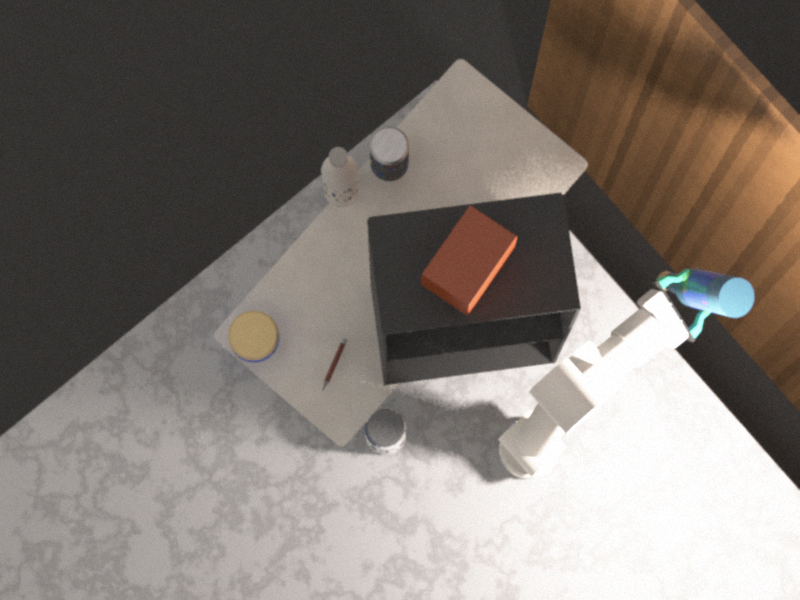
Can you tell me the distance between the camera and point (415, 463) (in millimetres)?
3510

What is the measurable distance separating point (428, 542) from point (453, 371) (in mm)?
291

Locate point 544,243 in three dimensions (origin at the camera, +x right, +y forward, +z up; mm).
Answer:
(212, 3069, 83)

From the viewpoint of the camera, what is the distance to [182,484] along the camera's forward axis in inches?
137.88

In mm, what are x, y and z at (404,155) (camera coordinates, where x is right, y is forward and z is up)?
(7, 3485, 241)

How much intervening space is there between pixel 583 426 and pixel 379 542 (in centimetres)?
39.5

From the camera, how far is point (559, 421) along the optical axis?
9.949 ft

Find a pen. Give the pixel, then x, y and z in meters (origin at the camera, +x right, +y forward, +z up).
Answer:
[334,362], at (-0.111, 3.530, -0.106)

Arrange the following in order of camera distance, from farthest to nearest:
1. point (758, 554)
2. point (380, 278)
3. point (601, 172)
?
point (601, 172)
point (758, 554)
point (380, 278)

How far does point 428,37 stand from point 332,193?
109.4cm

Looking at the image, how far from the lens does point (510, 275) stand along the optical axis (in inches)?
120.48

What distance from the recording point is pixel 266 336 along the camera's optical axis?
3.512 metres

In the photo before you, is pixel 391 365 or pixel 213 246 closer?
pixel 391 365

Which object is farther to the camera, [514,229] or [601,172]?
[601,172]

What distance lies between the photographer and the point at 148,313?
4395 mm

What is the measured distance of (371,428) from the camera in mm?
3414

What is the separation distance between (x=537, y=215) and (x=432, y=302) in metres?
0.203

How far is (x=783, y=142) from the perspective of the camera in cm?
330.2
